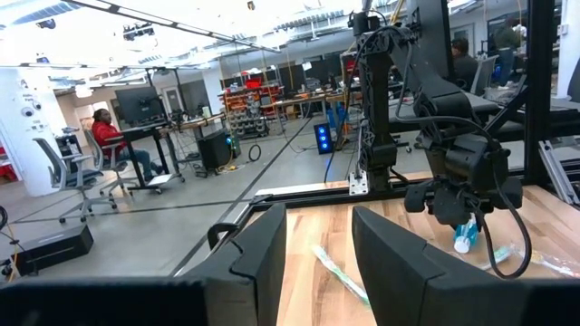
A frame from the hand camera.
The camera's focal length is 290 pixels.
the blue bottle at (466, 231) alignment move from the gripper axis (inches; count left and up as positive): [-9.9, -7.4]
fingertip plane to the blue bottle at (466, 231) (inches): 11.2
